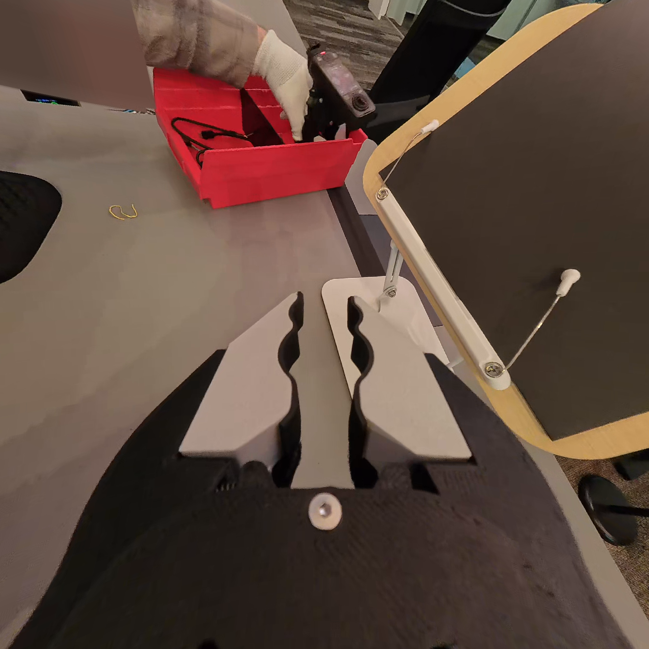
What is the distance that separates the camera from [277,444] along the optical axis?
70 millimetres

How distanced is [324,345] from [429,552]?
1.092ft

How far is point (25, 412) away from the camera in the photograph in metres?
0.27

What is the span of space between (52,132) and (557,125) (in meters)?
0.69

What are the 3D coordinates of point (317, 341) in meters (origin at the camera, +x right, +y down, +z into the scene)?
(-0.010, 0.024, 0.377)

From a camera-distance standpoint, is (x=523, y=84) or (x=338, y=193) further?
(x=338, y=193)

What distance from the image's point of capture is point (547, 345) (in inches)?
7.91

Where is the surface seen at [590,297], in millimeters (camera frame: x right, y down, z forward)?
(190, -19, 195)

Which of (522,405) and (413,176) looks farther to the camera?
(413,176)

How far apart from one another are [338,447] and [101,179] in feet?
1.72

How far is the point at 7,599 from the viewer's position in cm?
20.9

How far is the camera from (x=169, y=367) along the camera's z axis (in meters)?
0.32

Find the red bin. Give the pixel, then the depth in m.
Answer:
(273,175), 0.442 m

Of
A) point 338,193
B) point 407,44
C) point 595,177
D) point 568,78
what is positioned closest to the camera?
point 595,177

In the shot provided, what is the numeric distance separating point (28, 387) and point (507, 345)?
448mm

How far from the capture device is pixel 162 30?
0.34 meters

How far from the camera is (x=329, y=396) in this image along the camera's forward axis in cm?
34.5

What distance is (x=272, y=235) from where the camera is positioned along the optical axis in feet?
1.48

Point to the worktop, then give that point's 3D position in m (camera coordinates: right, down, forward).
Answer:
[158, 281], at (-0.222, -0.058, 0.364)
